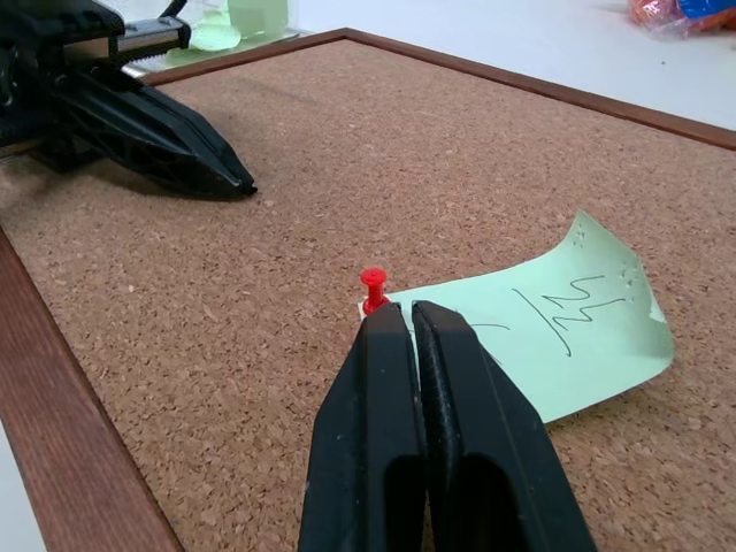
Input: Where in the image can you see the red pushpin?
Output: (374, 284)
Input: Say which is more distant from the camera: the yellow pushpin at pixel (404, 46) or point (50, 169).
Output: yellow pushpin not visible
